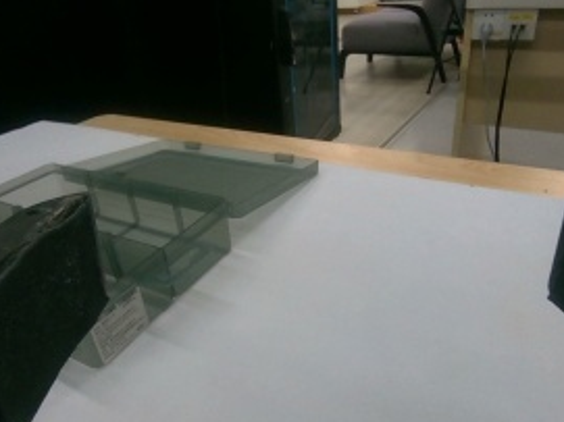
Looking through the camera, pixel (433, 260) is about 29.3 cm away.
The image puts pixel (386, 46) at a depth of 319.6 cm.
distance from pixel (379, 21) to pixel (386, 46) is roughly 17.4 cm
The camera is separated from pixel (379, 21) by 312.2 cm.
